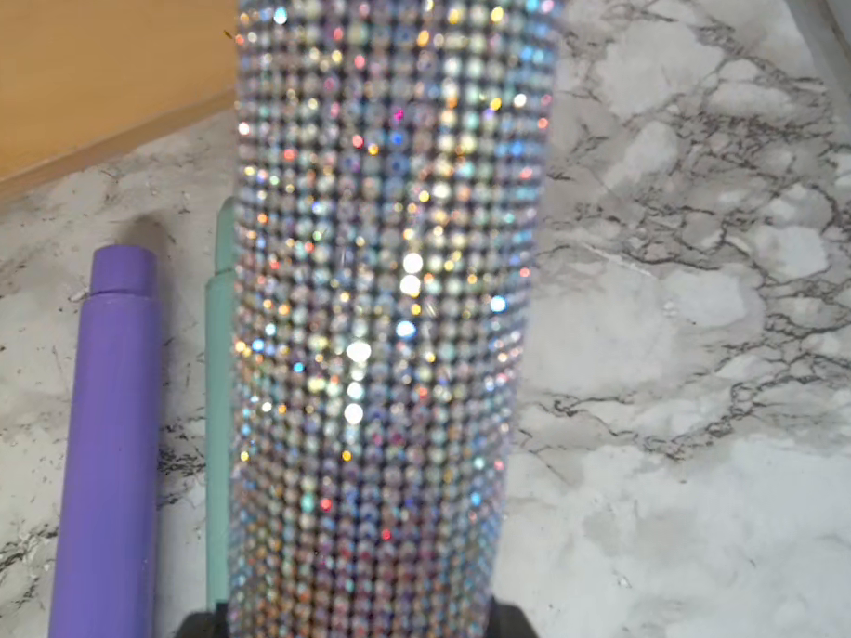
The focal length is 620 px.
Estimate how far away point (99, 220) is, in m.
0.278
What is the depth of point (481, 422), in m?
0.070
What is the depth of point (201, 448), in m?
0.252
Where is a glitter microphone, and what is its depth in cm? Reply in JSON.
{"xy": [393, 177], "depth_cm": 6.2}
